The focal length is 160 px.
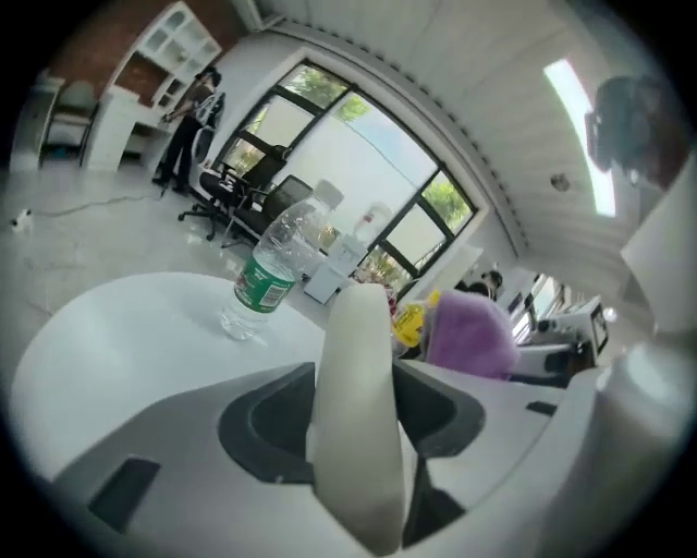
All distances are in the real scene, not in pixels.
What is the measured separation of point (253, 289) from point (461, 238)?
113.13 inches

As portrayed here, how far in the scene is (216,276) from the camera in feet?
3.604

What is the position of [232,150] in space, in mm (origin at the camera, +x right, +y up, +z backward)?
(-1811, 1987, -1791)

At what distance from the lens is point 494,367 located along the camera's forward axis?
0.107 metres

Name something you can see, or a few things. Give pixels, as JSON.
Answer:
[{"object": "cream handset", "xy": [354, 415]}]

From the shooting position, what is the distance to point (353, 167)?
2.026 m

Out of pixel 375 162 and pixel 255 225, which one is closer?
pixel 255 225

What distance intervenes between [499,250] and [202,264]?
3991 millimetres

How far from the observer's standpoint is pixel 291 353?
0.248 metres

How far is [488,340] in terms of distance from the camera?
118mm

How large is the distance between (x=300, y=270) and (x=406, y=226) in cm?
249.8

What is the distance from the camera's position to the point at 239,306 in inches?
7.19

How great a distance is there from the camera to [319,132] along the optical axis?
1806 millimetres

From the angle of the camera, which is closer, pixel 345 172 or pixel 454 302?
pixel 454 302

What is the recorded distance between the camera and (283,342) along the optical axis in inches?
10.05

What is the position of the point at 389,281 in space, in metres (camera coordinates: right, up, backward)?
(0.624, -0.018, -2.629)

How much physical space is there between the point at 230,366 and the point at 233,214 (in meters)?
1.563

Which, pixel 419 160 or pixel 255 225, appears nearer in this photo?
pixel 255 225
